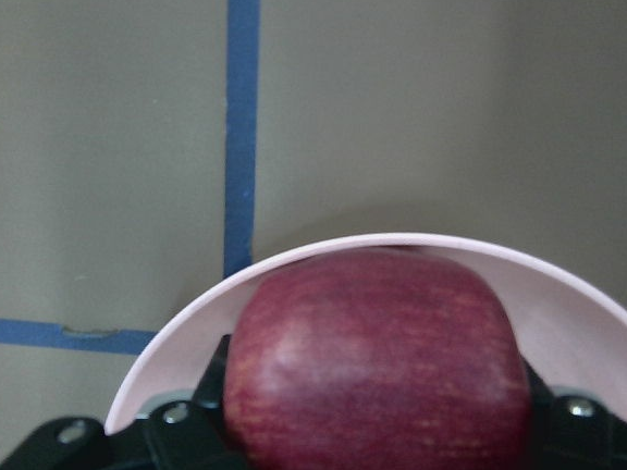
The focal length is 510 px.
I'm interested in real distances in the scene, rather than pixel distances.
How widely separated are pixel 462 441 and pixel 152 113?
0.130 m

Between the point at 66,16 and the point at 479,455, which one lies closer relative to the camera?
the point at 479,455

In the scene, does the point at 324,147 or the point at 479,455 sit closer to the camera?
the point at 479,455

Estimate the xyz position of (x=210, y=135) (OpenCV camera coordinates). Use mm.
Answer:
(-33, -32, 164)

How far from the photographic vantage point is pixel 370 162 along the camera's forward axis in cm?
16.3

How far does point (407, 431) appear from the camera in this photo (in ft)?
0.319

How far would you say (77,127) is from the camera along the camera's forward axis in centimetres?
16.7

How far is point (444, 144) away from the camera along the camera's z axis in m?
0.160

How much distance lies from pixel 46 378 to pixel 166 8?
13.9 cm

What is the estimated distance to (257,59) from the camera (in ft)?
0.517

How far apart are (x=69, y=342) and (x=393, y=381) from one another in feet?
0.450

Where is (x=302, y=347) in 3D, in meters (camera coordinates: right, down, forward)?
(-0.002, 0.023, 0.103)

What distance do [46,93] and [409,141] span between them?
0.117m

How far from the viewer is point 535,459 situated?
0.085 metres

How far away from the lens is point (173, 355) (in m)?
0.160

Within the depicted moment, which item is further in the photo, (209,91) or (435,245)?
(209,91)

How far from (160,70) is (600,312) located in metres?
0.151

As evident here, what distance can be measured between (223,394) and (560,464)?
0.068m

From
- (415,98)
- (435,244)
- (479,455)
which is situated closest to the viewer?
(479,455)

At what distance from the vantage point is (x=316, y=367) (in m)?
0.101

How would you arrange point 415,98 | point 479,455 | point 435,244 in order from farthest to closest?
point 415,98 → point 435,244 → point 479,455

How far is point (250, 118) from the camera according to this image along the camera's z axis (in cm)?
16.2

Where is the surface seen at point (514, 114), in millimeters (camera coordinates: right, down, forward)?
(62, -37, 156)
